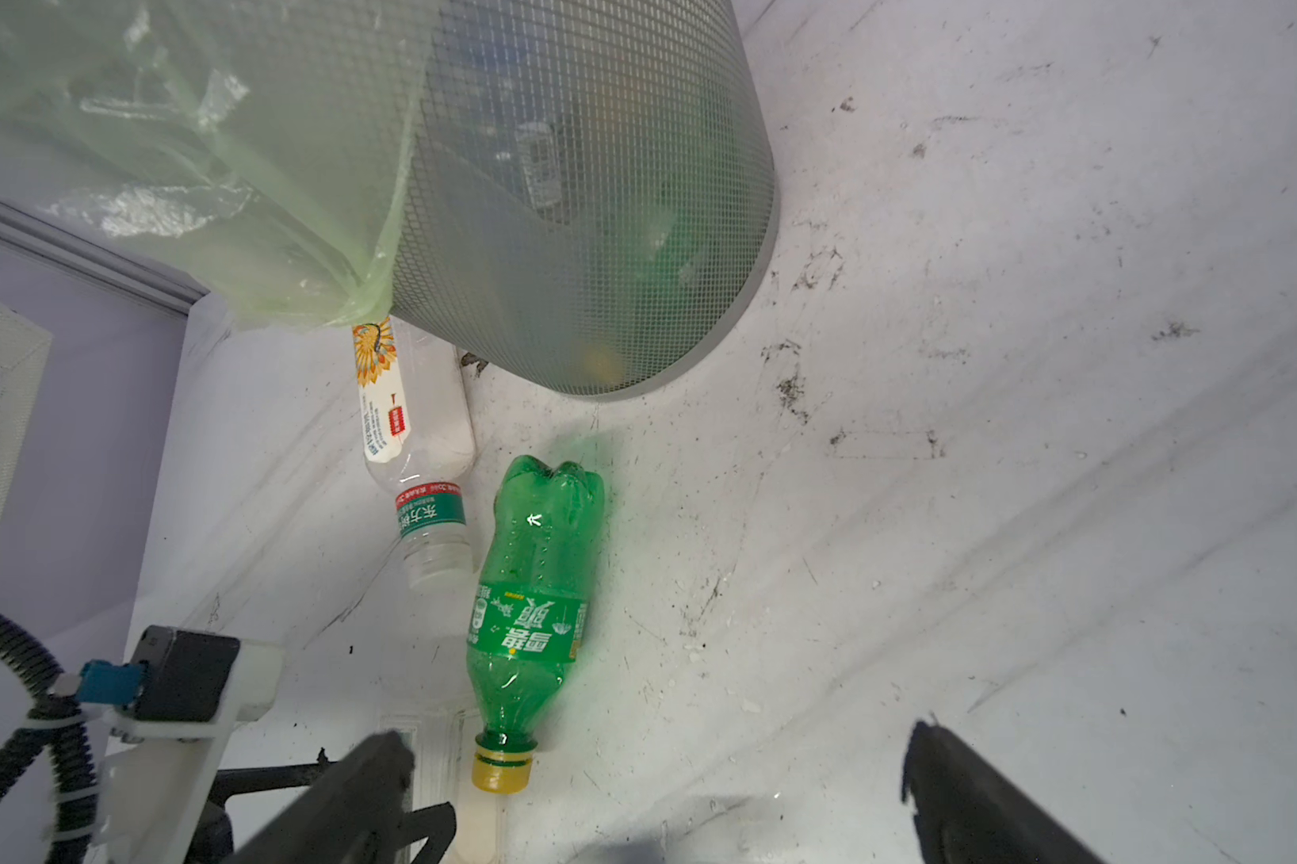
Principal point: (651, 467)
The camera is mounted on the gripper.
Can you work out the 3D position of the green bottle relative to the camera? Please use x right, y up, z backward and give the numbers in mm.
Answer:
[-60, -65, -275]
